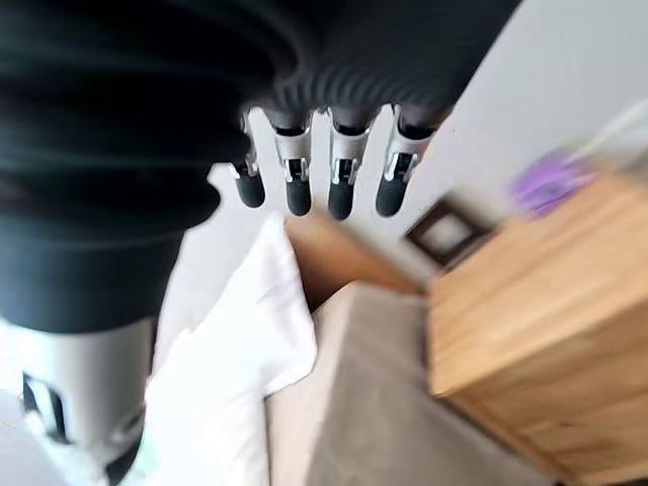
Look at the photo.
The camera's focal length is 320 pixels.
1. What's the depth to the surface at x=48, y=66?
I'd say 0.041m.
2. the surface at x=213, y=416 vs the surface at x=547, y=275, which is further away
Farther: the surface at x=213, y=416
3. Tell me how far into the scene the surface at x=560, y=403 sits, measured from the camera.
Estimated at 0.405m.
